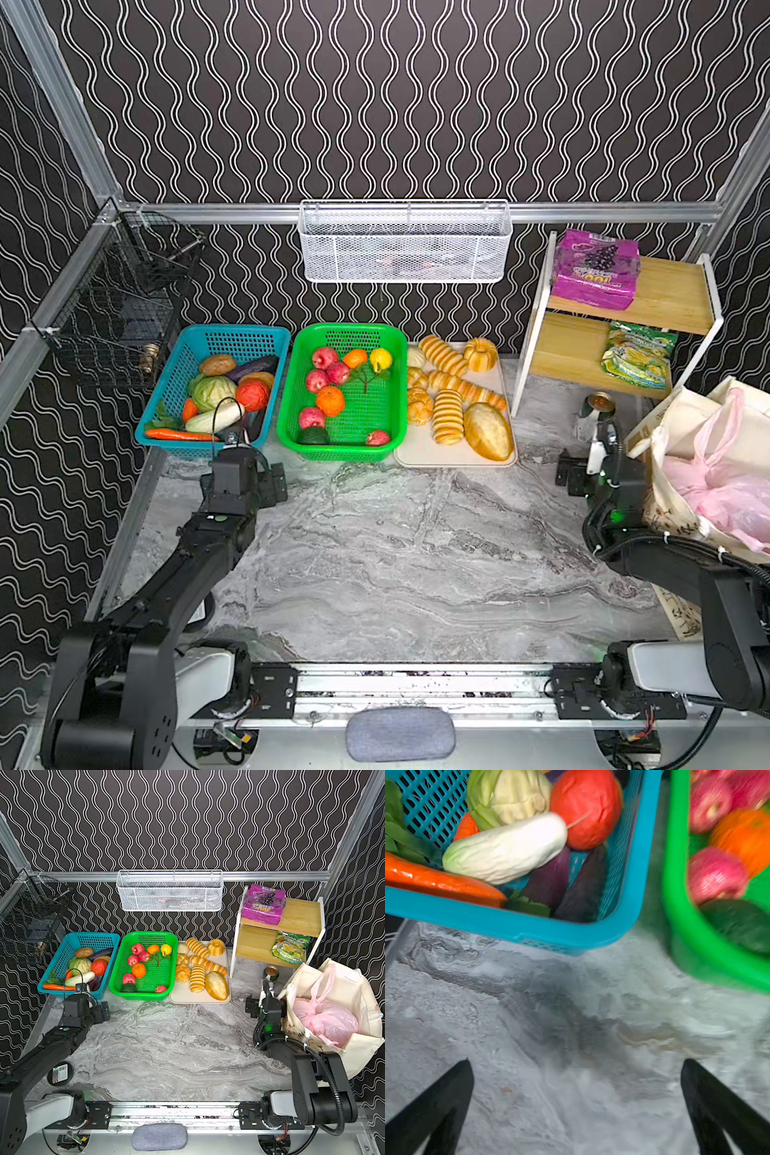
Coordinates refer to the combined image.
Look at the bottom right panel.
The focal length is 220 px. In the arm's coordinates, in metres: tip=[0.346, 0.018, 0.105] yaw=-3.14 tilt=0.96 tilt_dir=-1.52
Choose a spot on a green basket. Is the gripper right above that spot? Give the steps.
Green basket: at (759, 980)
Going straight down, the gripper lands at: (584, 1074)
Offset right in the image ≈ 0.097 m
Offset up in the image ≈ 0.040 m
Image right, in the arm's axes = (cos(yaw), sin(yaw)) = (cos(-3.14), sin(-3.14)) = (-1.000, -0.002)
Image up, in the arm's axes = (-sin(yaw), cos(yaw)) = (0.002, -1.000)
Move = offset right * image right + offset up * image up = 0.097 * (-1.000, -0.002) + 0.040 * (0.002, -1.000) = (-0.097, -0.040) m
New position = tip + move = (0.346, 0.018) + (-0.097, -0.040) = (0.249, -0.022) m
Distance to move = sqrt((-0.097)^2 + (-0.040)^2) = 0.105 m
Lined up (within 0.02 m)? 0.105 >= 0.02, so no
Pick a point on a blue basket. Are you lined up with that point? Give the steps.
Blue basket: at (475, 920)
Going straight down, the gripper lands at: (584, 1074)
Offset right in the image ≈ -0.058 m
Offset up in the image ≈ 0.074 m
Image right, in the arm's axes = (cos(yaw), sin(yaw)) = (cos(-3.14), sin(-3.14)) = (-1.000, -0.002)
Image up, in the arm's axes = (-sin(yaw), cos(yaw)) = (0.002, -1.000)
Move = offset right * image right + offset up * image up = -0.058 * (-1.000, -0.002) + 0.074 * (0.002, -1.000) = (0.058, -0.074) m
New position = tip + move = (0.346, 0.018) + (0.058, -0.074) = (0.404, -0.056) m
Distance to move = sqrt(0.058^2 + (-0.074)^2) = 0.094 m
Lined up (within 0.02 m)? 0.094 >= 0.02, so no
